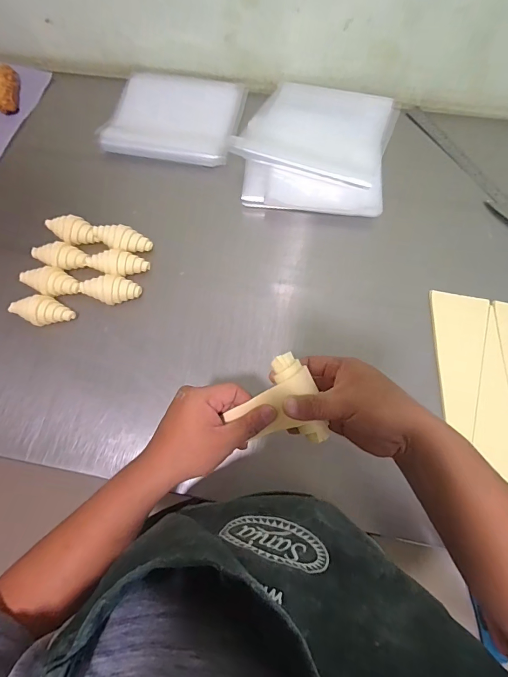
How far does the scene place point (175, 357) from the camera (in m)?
0.595

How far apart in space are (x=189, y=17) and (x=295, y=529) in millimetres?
860

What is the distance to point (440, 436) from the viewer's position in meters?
0.324

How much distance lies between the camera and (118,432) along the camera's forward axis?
1.839 ft

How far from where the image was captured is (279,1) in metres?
0.631

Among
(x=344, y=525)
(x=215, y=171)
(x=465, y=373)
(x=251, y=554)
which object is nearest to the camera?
(x=251, y=554)

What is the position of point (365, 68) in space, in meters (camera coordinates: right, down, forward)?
(0.216, -0.525, 0.705)

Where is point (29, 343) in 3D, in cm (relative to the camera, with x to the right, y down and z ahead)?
(-36.9, 0.7, 61.3)

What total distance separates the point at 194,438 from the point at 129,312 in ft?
1.117

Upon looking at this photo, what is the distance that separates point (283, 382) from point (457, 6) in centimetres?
71.7

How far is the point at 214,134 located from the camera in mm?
758

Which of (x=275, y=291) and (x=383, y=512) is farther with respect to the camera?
(x=383, y=512)

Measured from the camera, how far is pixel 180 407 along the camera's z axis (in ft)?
1.182

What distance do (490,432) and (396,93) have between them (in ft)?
2.164

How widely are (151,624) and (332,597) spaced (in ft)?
0.413

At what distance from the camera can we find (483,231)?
663 millimetres

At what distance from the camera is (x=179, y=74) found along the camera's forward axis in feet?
2.580

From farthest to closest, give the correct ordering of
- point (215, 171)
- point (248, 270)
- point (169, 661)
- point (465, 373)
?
1. point (215, 171)
2. point (248, 270)
3. point (465, 373)
4. point (169, 661)

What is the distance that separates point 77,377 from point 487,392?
2.045 feet

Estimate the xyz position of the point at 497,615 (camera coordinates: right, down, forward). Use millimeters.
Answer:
(206, 234, 321)

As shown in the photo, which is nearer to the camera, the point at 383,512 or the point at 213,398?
the point at 213,398

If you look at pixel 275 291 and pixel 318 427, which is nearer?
pixel 318 427

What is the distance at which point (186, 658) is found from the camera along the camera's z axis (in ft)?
0.694
